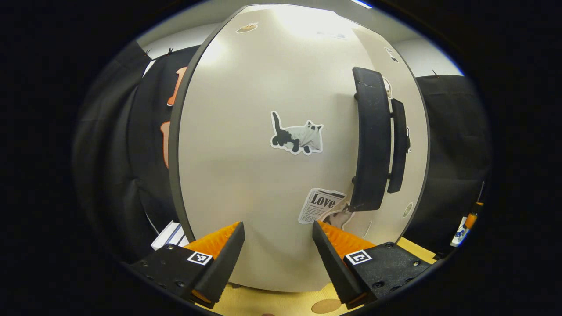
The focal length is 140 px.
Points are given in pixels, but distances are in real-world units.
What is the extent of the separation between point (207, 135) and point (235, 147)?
0.129ft

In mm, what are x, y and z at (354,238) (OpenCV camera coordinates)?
(66, 78, 92)

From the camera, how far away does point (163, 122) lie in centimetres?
51.4

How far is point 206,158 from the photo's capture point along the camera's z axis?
14.2 cm

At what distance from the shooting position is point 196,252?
0.065 meters

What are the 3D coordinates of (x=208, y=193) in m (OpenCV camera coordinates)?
(-0.084, 0.045, 0.146)

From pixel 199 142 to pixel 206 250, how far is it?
126 millimetres

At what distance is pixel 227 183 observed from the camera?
0.471 feet

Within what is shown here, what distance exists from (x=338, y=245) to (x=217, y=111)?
188 mm

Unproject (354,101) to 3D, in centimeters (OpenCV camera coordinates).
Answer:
(8.3, -7.4, 12.8)

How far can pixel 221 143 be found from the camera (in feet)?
0.459

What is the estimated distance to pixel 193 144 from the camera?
0.464 feet

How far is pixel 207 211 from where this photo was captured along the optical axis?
0.148 meters

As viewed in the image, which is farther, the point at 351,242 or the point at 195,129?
the point at 195,129

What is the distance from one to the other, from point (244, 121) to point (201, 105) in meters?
0.063

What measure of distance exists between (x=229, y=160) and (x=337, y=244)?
0.450 ft

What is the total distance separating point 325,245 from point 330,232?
0.070 ft

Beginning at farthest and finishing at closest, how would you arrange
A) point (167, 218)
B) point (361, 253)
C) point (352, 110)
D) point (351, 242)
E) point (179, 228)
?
point (167, 218) → point (179, 228) → point (352, 110) → point (351, 242) → point (361, 253)

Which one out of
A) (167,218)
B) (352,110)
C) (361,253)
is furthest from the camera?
(167,218)

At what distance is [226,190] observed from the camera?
0.144m

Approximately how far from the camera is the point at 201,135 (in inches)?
5.51

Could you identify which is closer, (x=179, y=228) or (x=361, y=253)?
(x=361, y=253)

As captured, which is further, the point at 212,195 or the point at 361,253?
the point at 212,195
